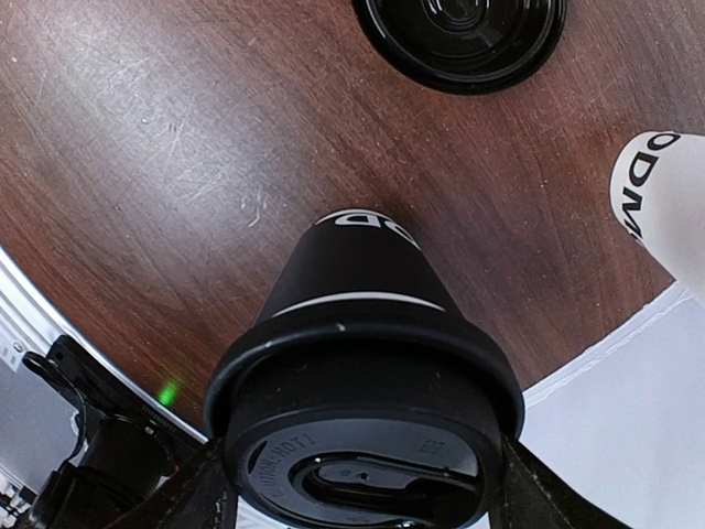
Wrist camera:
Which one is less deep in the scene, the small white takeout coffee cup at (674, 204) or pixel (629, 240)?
small white takeout coffee cup at (674, 204)
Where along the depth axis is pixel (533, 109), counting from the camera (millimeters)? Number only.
155
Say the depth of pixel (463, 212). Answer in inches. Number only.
7
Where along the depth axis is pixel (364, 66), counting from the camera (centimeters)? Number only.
15
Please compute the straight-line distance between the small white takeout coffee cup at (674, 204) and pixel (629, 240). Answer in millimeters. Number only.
74
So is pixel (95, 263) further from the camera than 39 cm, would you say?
no
